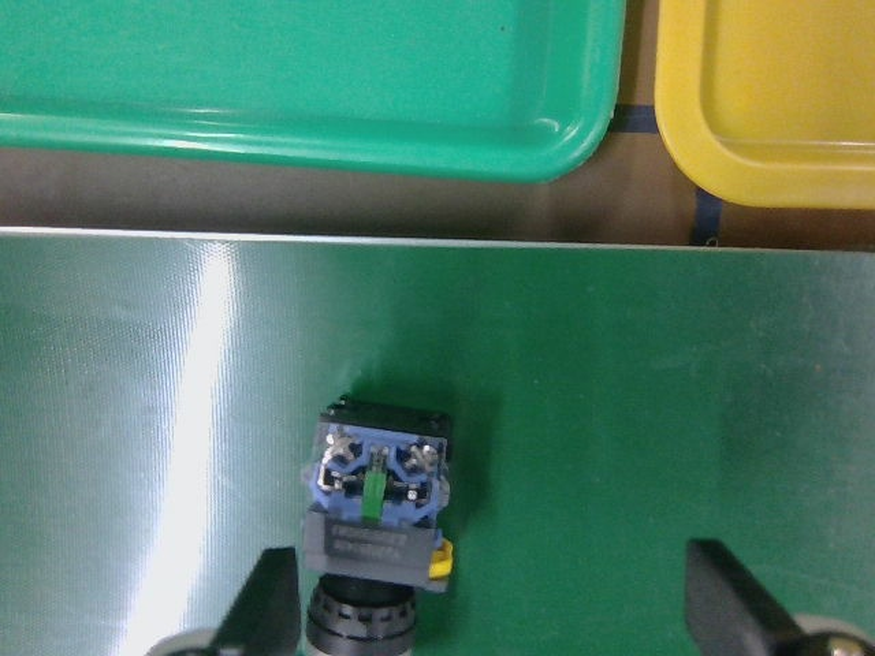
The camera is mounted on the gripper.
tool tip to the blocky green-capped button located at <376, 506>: 3 centimeters
